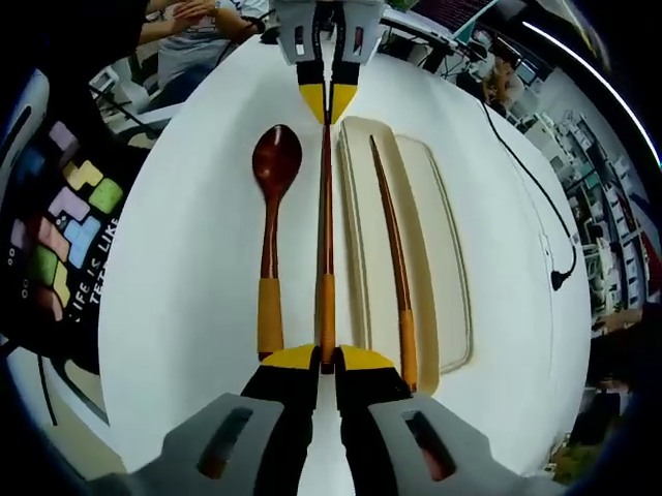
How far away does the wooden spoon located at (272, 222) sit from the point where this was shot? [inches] It's roughly 5.8 in from the lens.
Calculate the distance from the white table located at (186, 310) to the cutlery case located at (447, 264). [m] Close to 0.211 m.
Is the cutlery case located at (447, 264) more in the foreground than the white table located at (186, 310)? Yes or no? no
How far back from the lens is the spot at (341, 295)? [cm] The camera is 14.7 cm from the spot at (341, 295).
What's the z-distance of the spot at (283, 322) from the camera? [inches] Looks like 5.2 in.
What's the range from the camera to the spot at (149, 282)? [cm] It's roughly 11.8 cm from the lens.
